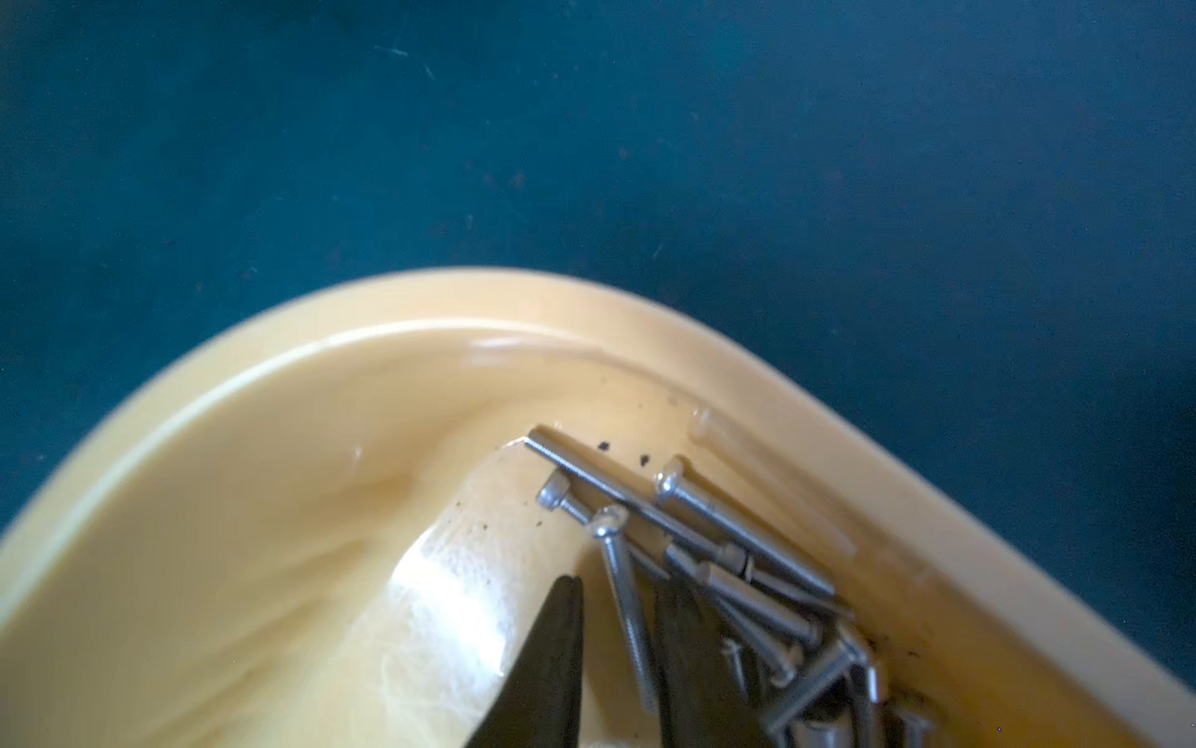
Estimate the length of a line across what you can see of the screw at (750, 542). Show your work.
Actual span ≈ 3.9 cm
Edges: (661, 471), (811, 590)
Span in the image = √((811 − 661)² + (590 − 471)²) = 191 px
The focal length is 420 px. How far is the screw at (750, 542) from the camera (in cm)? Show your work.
Distance = focal length × actual span / span in the image = 420 × 3.9 / 191 = 8.6 cm
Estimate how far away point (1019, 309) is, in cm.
10.9
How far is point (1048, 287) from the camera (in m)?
0.11
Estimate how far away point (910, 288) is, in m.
0.11
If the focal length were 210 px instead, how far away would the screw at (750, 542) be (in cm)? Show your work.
Distance = focal length × actual span / span in the image = 210 × 3.9 / 191 = 4.3 cm
